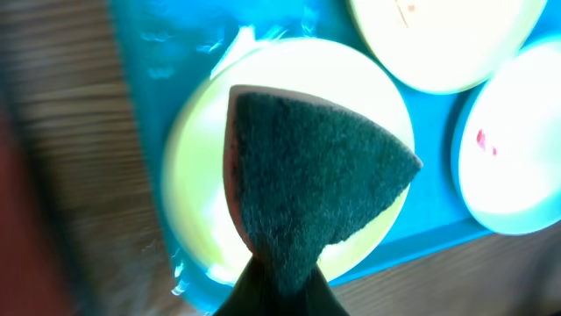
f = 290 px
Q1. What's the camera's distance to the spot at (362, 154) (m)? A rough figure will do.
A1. 0.07

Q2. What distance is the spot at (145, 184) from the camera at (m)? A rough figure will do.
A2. 0.19

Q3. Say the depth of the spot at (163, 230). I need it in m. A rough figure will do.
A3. 0.21

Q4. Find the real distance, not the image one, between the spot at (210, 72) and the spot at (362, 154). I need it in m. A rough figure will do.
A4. 0.15

